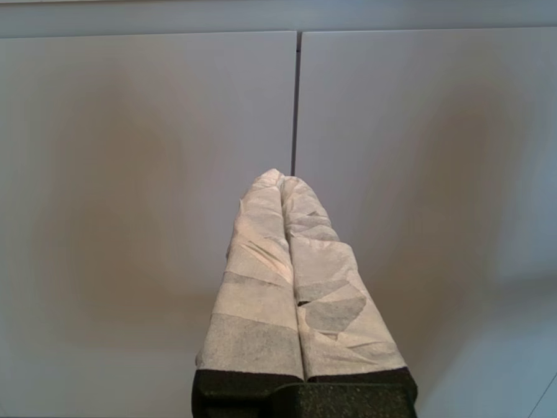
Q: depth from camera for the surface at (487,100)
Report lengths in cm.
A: 46.0 centimetres
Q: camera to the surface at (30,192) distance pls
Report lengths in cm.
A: 47.4 centimetres
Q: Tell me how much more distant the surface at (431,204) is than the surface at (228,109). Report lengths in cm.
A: 9.1 centimetres
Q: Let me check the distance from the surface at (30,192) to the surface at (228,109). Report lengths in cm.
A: 26.2 centimetres
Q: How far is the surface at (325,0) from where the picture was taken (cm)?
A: 39.2 centimetres
